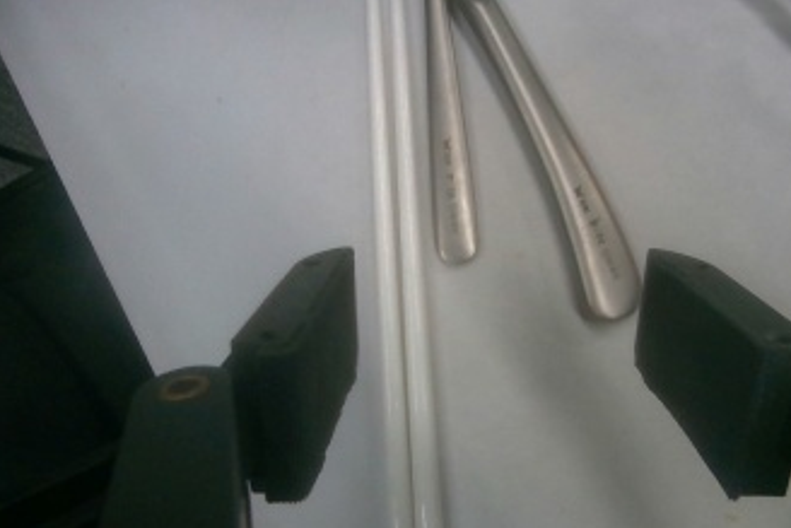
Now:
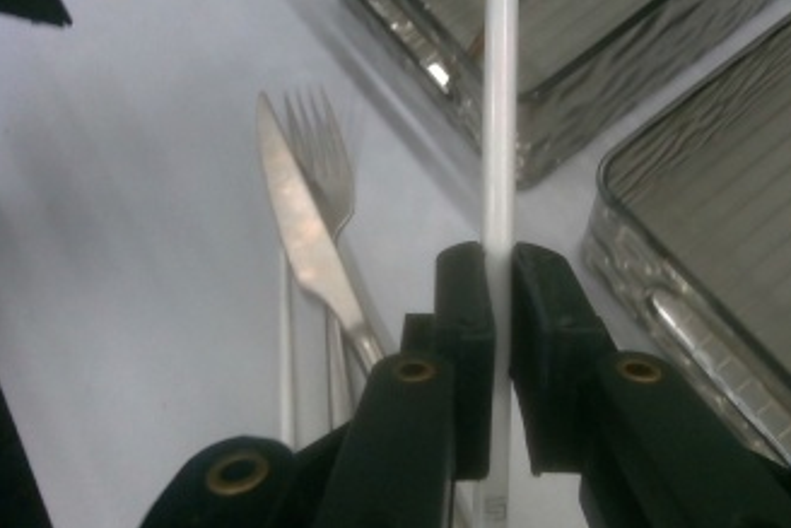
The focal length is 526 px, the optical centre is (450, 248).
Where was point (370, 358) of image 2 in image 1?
[486, 28]
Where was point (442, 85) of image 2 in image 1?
out of view
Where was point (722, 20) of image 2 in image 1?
out of view
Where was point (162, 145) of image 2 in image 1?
out of view
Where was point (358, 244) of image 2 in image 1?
out of view
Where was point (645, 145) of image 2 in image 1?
out of view
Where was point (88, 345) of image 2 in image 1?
[122, 38]
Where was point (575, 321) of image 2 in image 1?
on the gripper
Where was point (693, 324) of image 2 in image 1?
out of view
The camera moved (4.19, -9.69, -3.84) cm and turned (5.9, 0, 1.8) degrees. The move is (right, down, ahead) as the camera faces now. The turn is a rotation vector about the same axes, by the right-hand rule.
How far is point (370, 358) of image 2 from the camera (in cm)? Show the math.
Match in image 1: (486, 28)
Lens distortion: small
Without the rotation = (486, 28) rotated by (-5.9, 0, -1.8) degrees = (479, 88)
Disparity in y = 88 − 358 = -270 px
Pixels from centre = 88 − 248 = -160 px
Depth = (focal length × move down − pixels from centre × move ahead) / disparity = (526 × (-9.69) − (-160) × (-3.84)) / (-270) = (-5096.94 − 614.4) / (-270) = -5711.34 / (-270) = 21.2 cm
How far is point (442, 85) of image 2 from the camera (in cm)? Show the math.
Match in image 1: out of view, so can't triangulate
Depth by eye ≈ 20.8 cm
